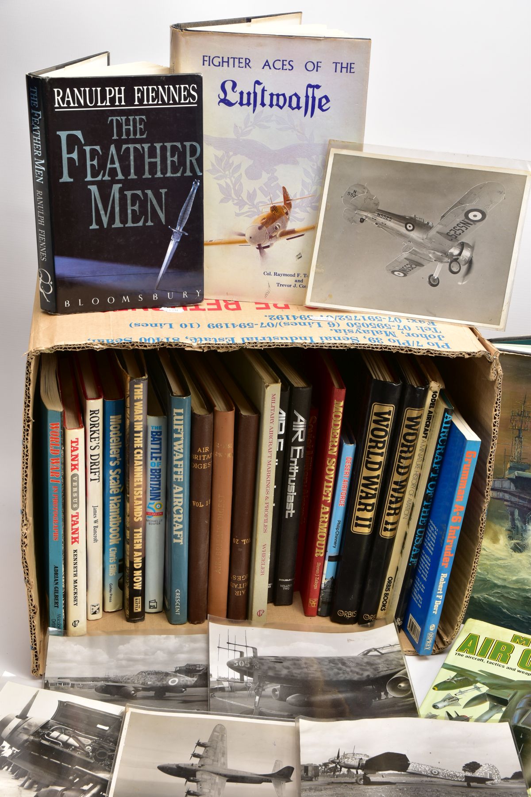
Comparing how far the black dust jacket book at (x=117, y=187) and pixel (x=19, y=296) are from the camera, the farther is pixel (x=19, y=296).
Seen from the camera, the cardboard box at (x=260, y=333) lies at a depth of 1.2 metres.
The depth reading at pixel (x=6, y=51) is 1.4 metres.
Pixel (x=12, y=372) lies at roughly 1.5 metres from the camera.
